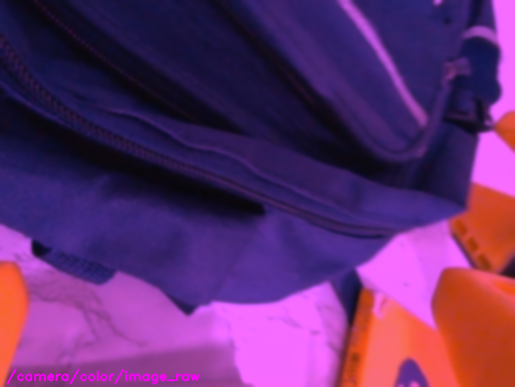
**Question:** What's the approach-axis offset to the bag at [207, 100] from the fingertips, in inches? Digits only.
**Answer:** 2.2

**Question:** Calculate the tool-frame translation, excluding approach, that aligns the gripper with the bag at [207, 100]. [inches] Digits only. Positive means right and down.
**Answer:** [-0.3, -1.0]

